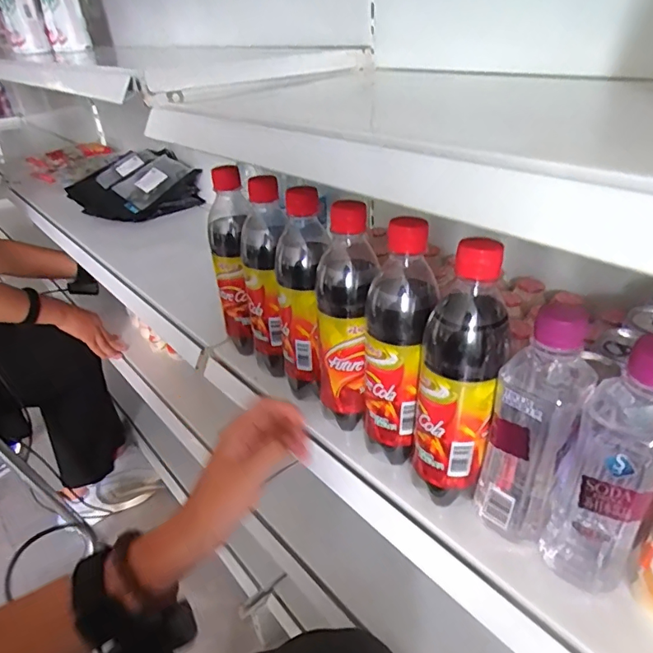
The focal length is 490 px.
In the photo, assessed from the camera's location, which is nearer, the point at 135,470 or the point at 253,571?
the point at 253,571

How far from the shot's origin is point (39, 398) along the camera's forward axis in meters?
1.225

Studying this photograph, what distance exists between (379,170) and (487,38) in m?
0.613

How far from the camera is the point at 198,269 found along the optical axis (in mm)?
1261

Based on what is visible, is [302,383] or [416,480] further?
[302,383]

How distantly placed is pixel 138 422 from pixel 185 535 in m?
1.143

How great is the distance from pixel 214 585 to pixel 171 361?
52.0 cm

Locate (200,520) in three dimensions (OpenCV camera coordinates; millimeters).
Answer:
(-92, 143, 359)

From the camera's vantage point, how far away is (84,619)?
342mm

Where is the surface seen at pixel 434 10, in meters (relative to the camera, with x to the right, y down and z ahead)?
(0.147, -0.430, 0.683)

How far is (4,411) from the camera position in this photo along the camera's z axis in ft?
3.410

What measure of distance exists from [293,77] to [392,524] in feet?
1.690

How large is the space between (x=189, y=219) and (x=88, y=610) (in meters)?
0.930

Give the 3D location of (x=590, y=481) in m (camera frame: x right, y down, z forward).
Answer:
(0.171, 0.100, 0.317)

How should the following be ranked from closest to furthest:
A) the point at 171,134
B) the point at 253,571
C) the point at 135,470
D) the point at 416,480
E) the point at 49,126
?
1. the point at 416,480
2. the point at 171,134
3. the point at 253,571
4. the point at 135,470
5. the point at 49,126

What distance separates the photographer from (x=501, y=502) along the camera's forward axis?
0.381 metres

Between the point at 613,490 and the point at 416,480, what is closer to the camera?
the point at 613,490

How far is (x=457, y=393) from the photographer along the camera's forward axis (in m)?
0.361

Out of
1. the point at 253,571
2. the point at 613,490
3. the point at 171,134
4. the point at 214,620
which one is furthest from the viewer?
the point at 214,620

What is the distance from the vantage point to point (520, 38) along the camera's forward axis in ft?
2.469

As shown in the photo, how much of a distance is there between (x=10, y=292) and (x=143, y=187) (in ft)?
1.131

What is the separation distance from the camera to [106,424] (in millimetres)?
1394

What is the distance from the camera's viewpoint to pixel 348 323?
44.2cm
